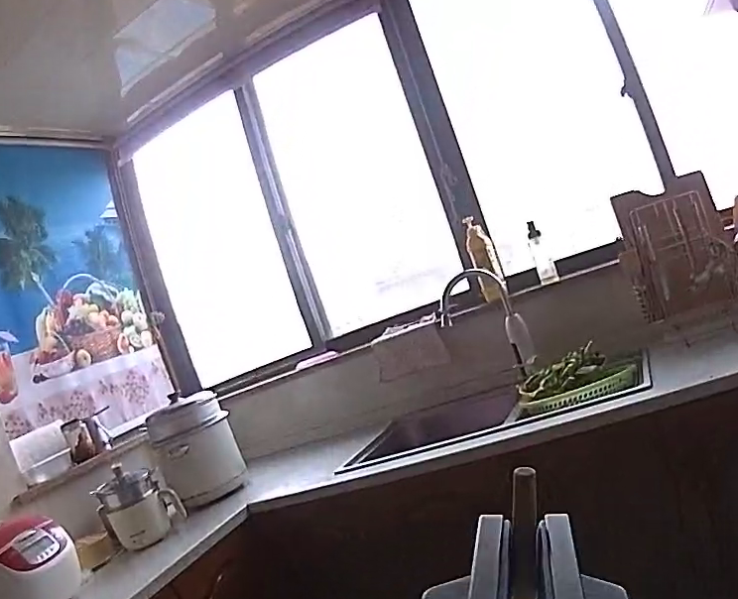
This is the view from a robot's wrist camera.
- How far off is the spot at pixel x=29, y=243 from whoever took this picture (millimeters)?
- Around 1990 mm.
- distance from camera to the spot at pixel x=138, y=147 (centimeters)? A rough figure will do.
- Depth: 249 cm.
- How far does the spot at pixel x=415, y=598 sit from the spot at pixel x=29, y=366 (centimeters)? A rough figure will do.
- ~145 cm
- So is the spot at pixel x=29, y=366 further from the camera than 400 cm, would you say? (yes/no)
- no
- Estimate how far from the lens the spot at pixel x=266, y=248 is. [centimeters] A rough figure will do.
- The spot at pixel x=266, y=248 sits about 232 cm away.
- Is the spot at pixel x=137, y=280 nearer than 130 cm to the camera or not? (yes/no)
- no
